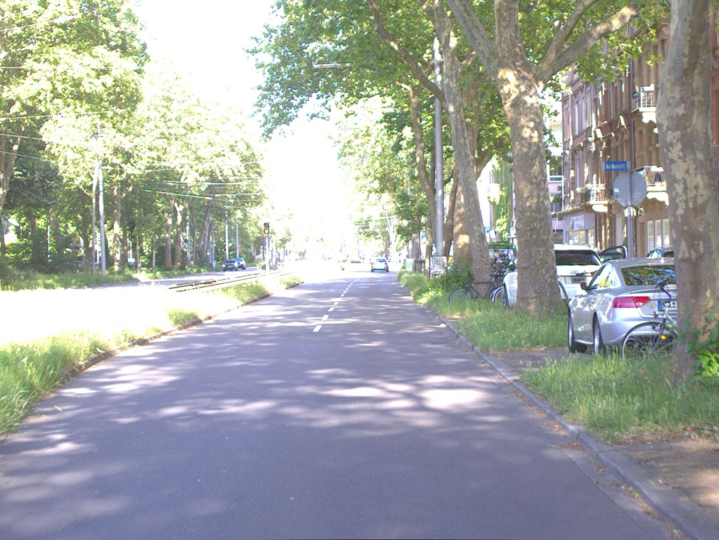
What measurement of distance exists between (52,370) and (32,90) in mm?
53242

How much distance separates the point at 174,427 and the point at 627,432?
4.10 metres

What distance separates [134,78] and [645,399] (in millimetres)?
62830

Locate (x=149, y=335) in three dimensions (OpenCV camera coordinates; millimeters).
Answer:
(-3622, 1124, 26604)

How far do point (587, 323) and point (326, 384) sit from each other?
6.10 m

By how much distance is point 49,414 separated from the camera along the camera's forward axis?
1447 centimetres

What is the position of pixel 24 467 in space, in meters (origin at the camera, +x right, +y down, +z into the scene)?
(-2.39, 1.40, 11.04)

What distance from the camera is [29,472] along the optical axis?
10.7 m

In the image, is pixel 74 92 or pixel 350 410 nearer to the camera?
pixel 350 410

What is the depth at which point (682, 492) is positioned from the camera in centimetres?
927

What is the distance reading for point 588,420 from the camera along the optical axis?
13166mm

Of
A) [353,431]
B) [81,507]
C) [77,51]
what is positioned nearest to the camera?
[81,507]

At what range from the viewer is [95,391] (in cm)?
1705

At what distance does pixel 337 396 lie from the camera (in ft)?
54.4

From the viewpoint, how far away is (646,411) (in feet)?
39.9

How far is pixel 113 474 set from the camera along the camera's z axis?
10574 mm

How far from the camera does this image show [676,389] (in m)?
13.0

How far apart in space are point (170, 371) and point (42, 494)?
10367mm

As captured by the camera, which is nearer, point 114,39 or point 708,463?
point 708,463

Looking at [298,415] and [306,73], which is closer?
[298,415]

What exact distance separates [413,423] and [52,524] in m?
5.85

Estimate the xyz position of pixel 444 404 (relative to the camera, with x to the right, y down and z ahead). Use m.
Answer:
(0.86, 1.35, 15.64)

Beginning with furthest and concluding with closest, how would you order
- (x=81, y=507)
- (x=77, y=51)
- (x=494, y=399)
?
(x=77, y=51), (x=494, y=399), (x=81, y=507)
